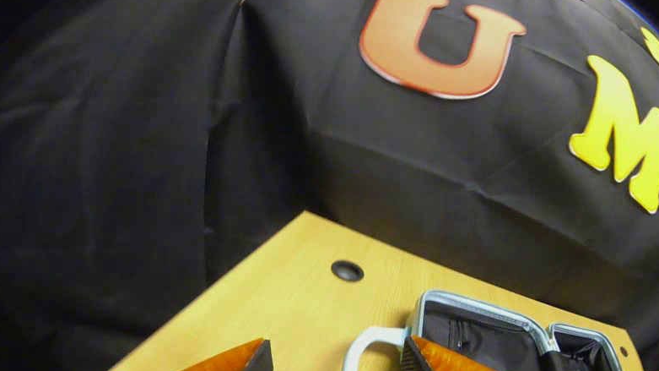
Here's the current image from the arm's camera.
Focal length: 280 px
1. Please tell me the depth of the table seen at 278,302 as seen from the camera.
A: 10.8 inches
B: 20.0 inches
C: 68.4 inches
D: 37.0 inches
A: 10.8 inches
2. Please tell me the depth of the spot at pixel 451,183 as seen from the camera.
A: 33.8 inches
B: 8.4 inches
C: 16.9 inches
C: 16.9 inches
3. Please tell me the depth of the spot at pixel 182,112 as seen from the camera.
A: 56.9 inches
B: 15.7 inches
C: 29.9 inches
B: 15.7 inches
